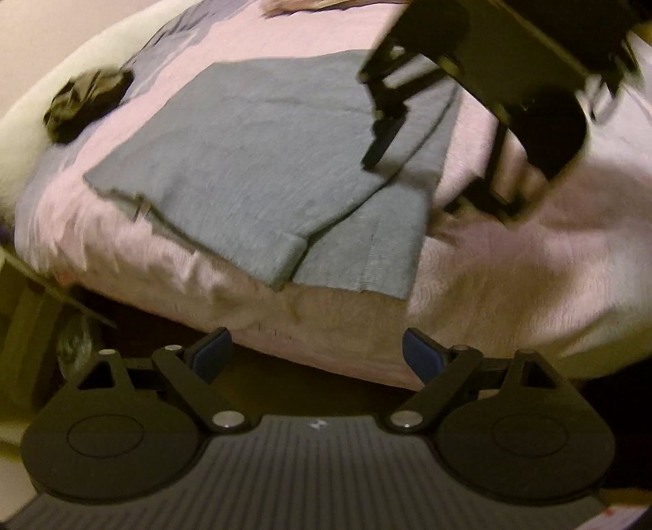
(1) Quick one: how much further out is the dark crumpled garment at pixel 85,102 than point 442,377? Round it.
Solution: 53 centimetres
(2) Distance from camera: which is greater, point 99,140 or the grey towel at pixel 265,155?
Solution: Point 99,140
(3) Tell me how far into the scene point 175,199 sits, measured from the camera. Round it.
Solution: 26 centimetres
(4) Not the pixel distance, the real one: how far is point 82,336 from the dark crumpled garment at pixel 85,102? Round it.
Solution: 79 centimetres
